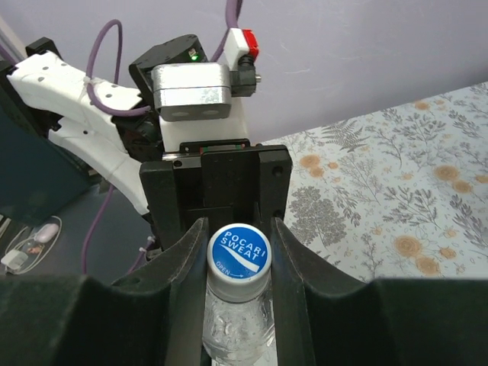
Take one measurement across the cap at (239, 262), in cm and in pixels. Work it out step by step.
Physical size ≈ 3.4 cm
Edges: (239, 223), (239, 301)
Size in pixels = 301 - 223 = 78 px
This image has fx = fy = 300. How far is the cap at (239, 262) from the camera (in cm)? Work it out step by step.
Distance from the camera = focal length * physical size / size in pixels = 300 * 3.4 / 78 = 13.1 cm
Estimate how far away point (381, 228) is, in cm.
51.8
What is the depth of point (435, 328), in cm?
3.1
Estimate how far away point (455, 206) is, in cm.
50.5
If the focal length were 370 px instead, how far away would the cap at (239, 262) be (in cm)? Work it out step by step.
Distance from the camera = focal length * physical size / size in pixels = 370 * 3.4 / 78 = 16.1 cm
